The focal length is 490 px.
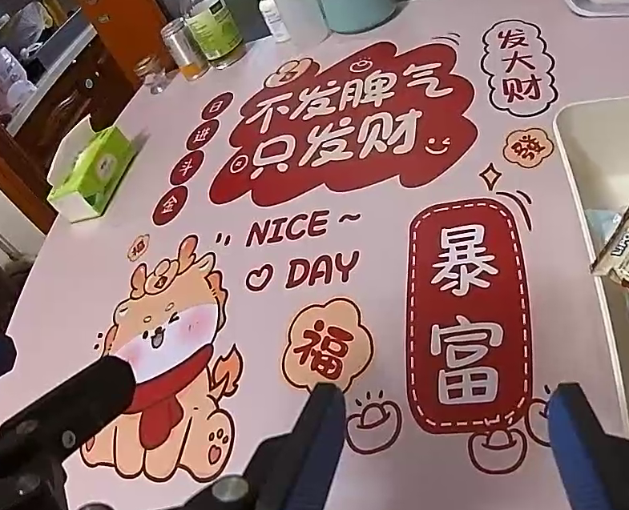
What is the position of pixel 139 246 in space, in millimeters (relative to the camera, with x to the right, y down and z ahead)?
(-224, -11, 593)

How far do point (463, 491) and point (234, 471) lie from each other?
0.594 ft

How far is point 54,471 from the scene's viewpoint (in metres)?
0.100

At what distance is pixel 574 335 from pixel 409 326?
126 mm

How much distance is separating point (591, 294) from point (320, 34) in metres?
0.589

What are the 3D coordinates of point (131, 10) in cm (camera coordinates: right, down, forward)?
(-39.2, -47.0, 84.0)

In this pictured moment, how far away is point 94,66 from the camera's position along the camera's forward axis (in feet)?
5.533

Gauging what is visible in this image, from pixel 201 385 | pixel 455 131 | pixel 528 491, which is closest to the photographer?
pixel 528 491

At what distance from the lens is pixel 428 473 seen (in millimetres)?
299

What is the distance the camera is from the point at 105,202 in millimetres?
694

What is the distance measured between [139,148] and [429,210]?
1.765ft

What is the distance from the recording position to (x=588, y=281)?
1.065 ft

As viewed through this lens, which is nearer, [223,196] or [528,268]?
[528,268]

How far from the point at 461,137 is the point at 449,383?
0.261m

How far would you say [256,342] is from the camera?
0.428 meters

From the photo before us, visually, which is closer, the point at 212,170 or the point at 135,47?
the point at 212,170

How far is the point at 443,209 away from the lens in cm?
42.5

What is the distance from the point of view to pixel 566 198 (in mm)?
376

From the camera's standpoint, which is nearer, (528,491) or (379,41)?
(528,491)

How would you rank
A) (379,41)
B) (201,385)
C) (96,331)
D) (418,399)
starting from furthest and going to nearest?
(379,41) > (96,331) > (201,385) > (418,399)

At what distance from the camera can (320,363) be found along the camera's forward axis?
1.269 feet

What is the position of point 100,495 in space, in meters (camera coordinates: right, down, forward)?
(-0.224, 0.224, 0.407)

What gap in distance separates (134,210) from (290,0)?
1.245ft
